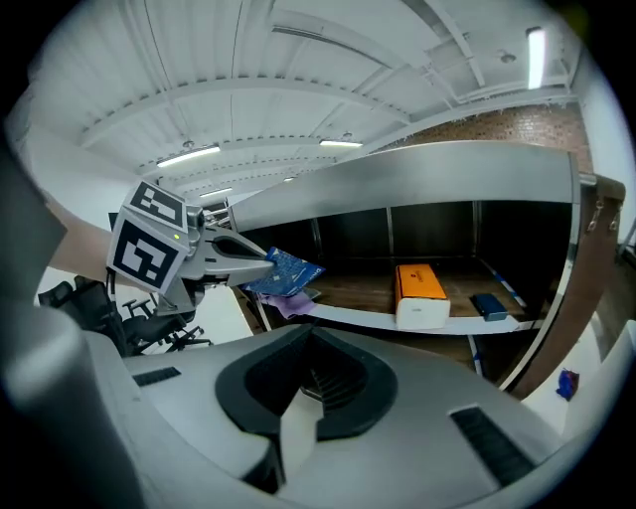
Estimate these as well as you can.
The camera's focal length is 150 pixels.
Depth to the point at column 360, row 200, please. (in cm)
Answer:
roughly 20.8 centimeters
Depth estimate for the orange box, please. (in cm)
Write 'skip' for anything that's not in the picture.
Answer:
roughly 24.2 centimeters
